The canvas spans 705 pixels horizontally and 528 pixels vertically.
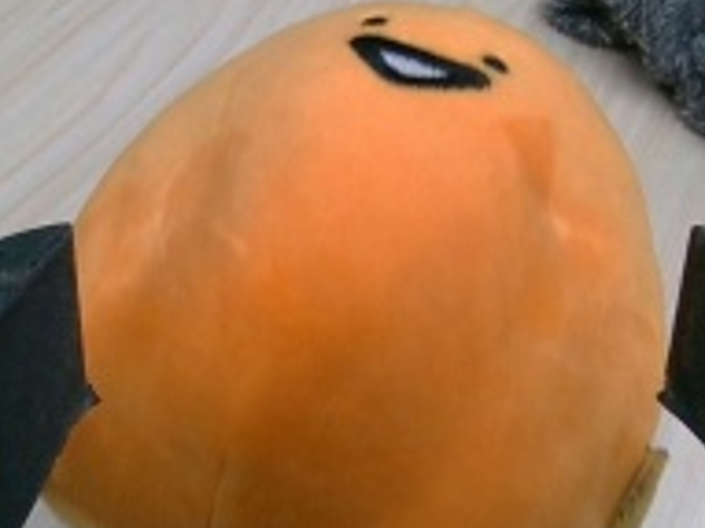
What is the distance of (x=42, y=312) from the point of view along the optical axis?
0.280 ft

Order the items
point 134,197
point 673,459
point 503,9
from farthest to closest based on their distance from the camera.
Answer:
point 503,9 → point 673,459 → point 134,197

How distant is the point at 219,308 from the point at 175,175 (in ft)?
0.113

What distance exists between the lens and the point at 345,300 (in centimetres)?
12.9

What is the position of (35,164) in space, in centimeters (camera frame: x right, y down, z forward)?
(-11.5, -3.6, 28.1)

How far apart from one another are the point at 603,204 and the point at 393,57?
50 millimetres

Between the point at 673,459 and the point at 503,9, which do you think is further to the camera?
the point at 503,9

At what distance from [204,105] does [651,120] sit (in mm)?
186

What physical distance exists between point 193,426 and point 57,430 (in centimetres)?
4.4

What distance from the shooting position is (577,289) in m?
0.148

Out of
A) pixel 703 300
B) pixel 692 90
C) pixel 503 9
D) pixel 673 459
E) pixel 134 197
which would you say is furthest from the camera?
pixel 503 9

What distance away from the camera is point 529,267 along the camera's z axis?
0.143 m

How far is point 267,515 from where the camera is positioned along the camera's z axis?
132mm

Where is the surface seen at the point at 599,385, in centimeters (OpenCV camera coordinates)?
(4.4, 2.1, 14.6)

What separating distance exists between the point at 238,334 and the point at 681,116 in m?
0.218

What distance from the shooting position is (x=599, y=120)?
0.560ft

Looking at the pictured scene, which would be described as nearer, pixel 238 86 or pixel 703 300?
pixel 703 300

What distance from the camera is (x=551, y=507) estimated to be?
0.456ft

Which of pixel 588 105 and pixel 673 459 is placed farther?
pixel 673 459

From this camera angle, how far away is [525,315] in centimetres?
14.1

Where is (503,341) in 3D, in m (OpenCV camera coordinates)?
(0.025, 0.013, 0.138)

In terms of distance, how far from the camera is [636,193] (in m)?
0.170
